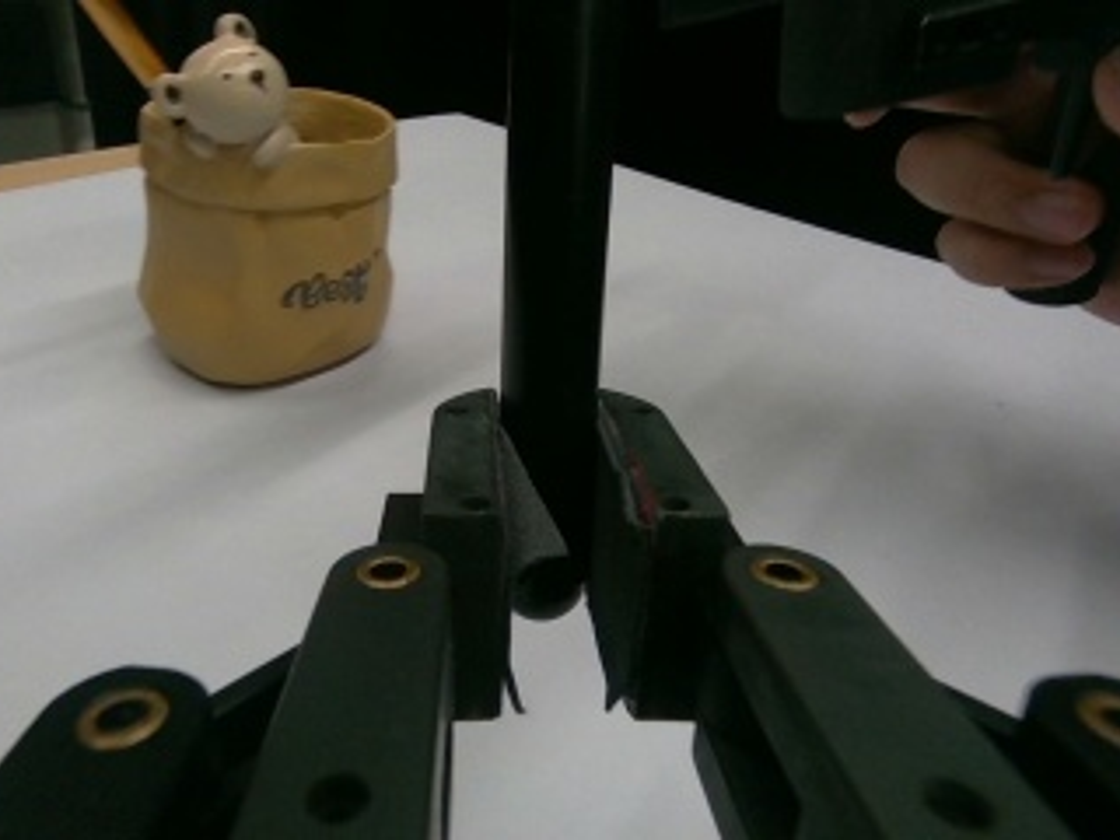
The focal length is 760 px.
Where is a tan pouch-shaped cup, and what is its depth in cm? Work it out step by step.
Pixel: (267, 271)
Edges: (148, 236), (386, 236)
Apparent size = 386 - 148 = 238 px
Real size: about 7.3 cm
Distance from the camera = focal length * real size / apparent size = 760 * 7.3 / 238 = 23.3 cm
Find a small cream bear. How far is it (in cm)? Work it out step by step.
Pixel: (225, 96)
Edges: (189, 147), (276, 61)
Apparent size = sqrt((276 - 189)^2 + (147 - 61)^2) = 122 px
Real size: about 3.3 cm
Distance from the camera = focal length * real size / apparent size = 760 * 3.3 / 122 = 20.6 cm
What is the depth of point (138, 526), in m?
0.192
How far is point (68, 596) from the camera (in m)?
0.171
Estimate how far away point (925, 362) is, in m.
0.332
